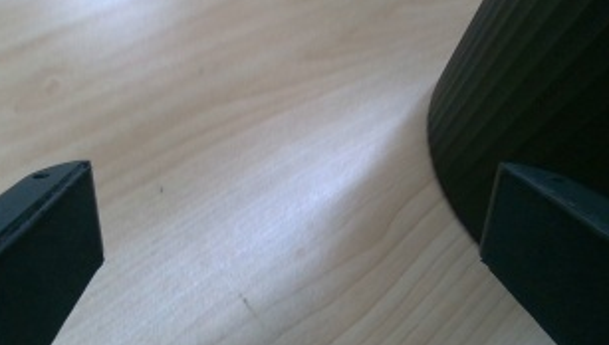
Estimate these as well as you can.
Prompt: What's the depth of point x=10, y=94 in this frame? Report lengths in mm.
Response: approximately 228 mm

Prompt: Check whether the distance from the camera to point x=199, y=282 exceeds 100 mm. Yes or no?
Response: yes

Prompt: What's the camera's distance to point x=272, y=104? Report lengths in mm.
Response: approximately 252 mm

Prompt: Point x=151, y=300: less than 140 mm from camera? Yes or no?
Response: no

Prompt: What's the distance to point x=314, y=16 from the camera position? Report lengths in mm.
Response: approximately 292 mm

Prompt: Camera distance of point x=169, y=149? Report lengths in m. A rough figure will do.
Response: approximately 0.23 m

